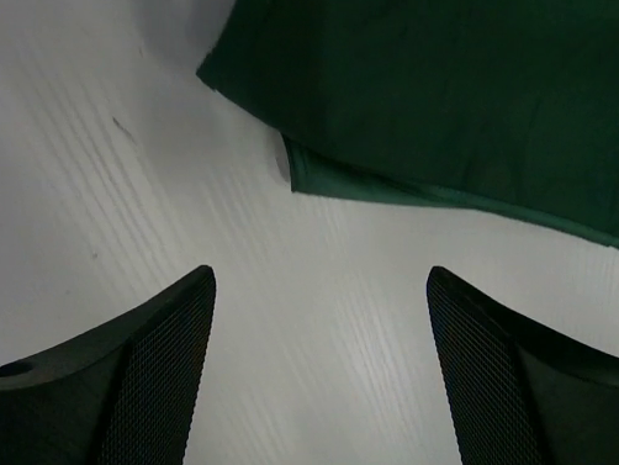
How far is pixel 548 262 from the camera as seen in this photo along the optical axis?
0.26 meters

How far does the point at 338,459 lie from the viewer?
300mm

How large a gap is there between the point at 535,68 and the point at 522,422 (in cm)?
17.4

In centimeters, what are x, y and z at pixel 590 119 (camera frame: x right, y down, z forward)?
(13.5, -5.5, 22.5)

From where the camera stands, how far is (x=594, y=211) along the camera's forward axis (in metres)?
0.25

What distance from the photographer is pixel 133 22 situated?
0.541ft

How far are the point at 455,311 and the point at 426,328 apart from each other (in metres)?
0.15

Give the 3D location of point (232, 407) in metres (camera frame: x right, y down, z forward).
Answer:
(-0.040, 0.092, 0.259)

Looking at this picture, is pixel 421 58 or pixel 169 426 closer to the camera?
pixel 169 426

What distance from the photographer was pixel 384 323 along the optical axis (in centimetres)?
25.6

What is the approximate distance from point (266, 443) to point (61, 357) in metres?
0.22

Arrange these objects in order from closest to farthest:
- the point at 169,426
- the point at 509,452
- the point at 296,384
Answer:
1. the point at 509,452
2. the point at 169,426
3. the point at 296,384

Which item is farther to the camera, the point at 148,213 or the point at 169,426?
the point at 148,213

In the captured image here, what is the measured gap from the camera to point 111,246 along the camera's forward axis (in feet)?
0.66

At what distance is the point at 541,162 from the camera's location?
229 mm

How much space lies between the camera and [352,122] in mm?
196

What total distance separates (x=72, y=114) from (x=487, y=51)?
0.16 meters

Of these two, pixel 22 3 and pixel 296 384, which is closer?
pixel 22 3

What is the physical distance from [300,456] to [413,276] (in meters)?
0.13

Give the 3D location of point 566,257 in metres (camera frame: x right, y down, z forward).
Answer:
(0.145, 0.014, 0.266)

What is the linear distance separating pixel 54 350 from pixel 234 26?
128 mm

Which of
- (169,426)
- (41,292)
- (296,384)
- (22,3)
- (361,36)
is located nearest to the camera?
(169,426)

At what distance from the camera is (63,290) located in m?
0.21
